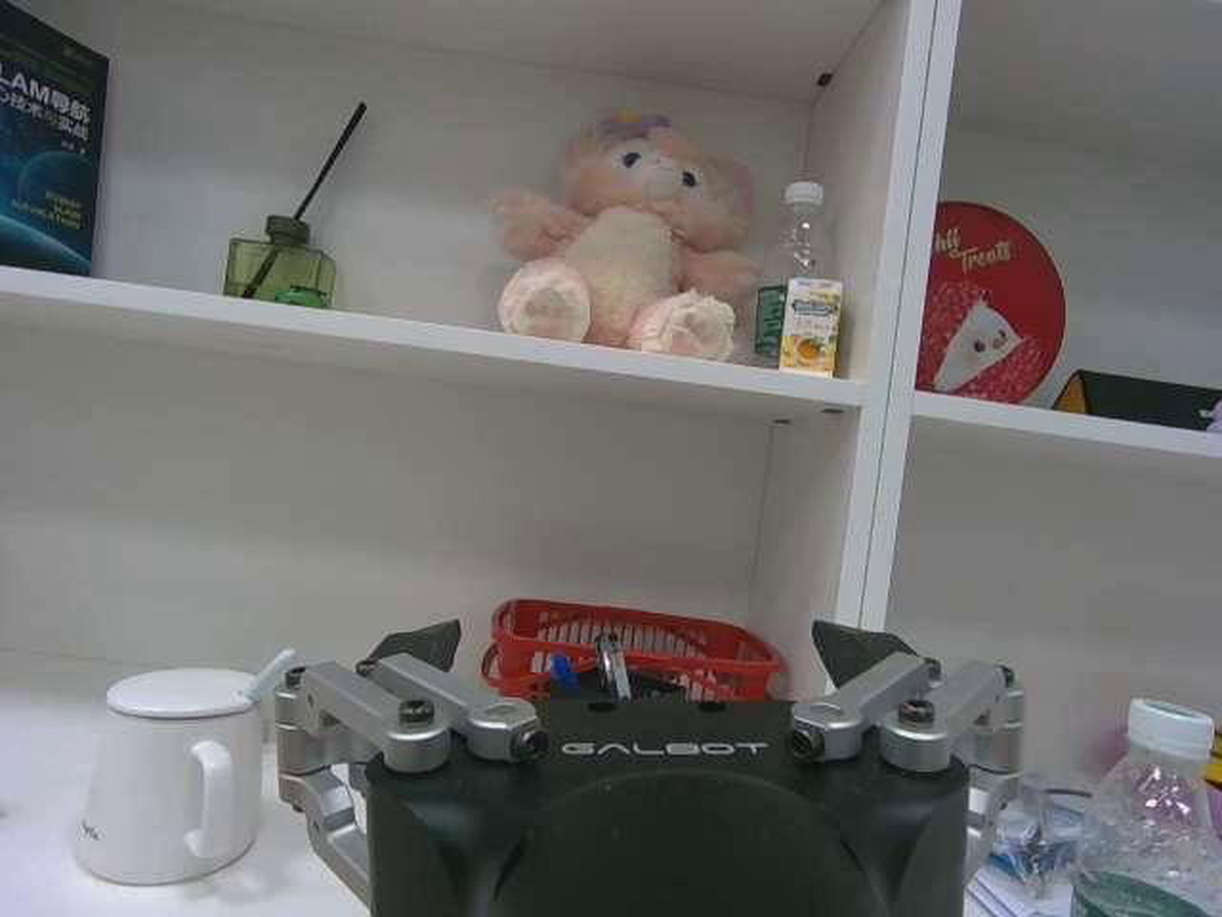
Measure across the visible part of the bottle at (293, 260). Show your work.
Physical size: about 9.9 cm
Endpoints: (230, 252), (334, 266)
Size in the image = sqrt((334 - 230)^2 + (266 - 252)^2) = 105 px
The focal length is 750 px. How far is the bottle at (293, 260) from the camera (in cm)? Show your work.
Distance from the camera = focal length * physical size / size in the image = 750 * 9.9 / 105 = 70.7 cm
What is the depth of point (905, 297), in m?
0.552
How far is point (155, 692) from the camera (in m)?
0.426
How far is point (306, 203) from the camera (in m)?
0.741
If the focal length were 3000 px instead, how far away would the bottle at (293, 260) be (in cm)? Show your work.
Distance from the camera = focal length * physical size / size in the image = 3000 * 9.9 / 105 = 282.9 cm
